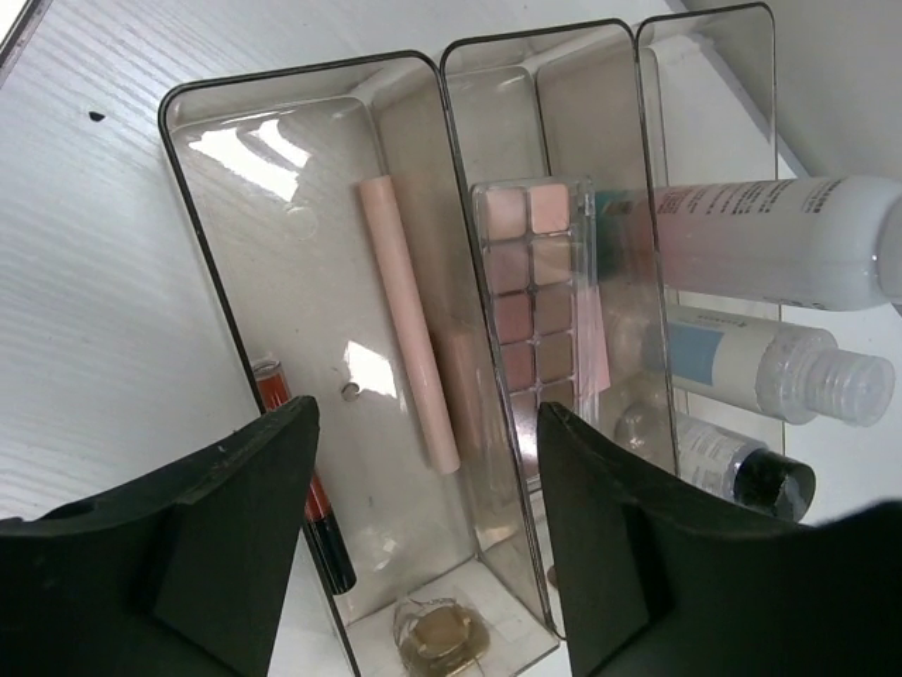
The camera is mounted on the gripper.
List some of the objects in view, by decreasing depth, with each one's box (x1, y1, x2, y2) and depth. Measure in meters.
clear plastic organizer: [636, 3, 784, 453]; 0.290 m
clear bottle: [614, 403, 816, 522]; 0.248 m
clear plastic organizer: [441, 20, 668, 487]; 0.230 m
pink makeup palette: [472, 178, 596, 485]; 0.213 m
clear bottle: [667, 305, 895, 426]; 0.210 m
pink stick: [358, 176, 459, 474]; 0.209 m
clear plastic organizer: [161, 52, 558, 677]; 0.207 m
red black lip gloss: [252, 358, 357, 595]; 0.203 m
clear bottle: [596, 176, 902, 310]; 0.166 m

